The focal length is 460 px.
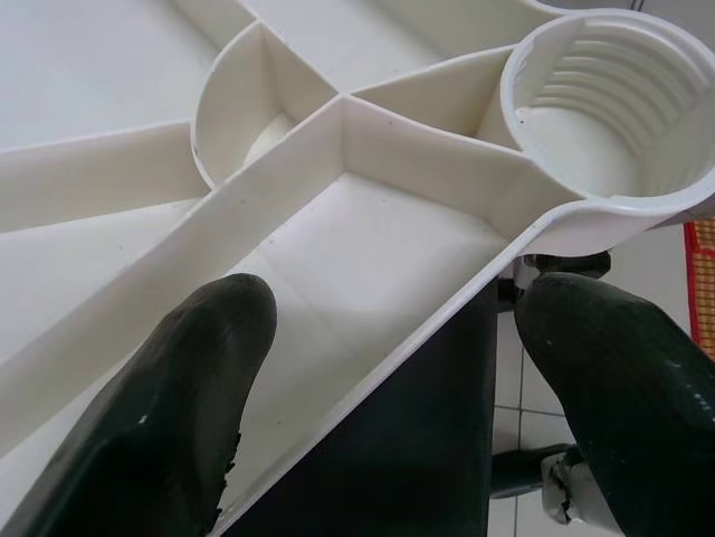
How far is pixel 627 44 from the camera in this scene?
0.395 feet

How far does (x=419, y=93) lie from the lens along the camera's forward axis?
130mm

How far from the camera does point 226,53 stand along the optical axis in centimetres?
12.9

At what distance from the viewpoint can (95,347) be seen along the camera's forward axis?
0.12m

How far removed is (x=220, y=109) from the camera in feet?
0.43

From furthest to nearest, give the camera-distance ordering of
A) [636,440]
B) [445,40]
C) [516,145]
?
[445,40] > [516,145] > [636,440]

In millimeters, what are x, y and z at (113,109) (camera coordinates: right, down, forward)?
(-82, -52, 145)

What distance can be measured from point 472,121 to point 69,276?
127 millimetres

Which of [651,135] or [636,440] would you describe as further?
[651,135]

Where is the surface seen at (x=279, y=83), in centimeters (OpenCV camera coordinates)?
(-2.6, -5.9, 14.1)

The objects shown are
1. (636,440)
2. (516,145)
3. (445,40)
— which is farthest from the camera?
(445,40)

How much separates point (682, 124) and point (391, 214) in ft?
0.27

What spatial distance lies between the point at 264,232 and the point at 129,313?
0.141ft

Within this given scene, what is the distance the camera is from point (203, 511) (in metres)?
0.07

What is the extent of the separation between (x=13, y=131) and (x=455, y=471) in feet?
0.58

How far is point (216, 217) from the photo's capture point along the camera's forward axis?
121 millimetres

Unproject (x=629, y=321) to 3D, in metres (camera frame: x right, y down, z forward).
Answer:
(0.041, 0.008, 0.069)

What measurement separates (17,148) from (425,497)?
157 mm

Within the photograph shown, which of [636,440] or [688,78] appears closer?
[636,440]

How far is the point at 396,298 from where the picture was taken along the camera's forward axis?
12.9 cm

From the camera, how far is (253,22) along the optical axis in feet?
0.45

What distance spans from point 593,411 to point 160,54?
0.16 meters
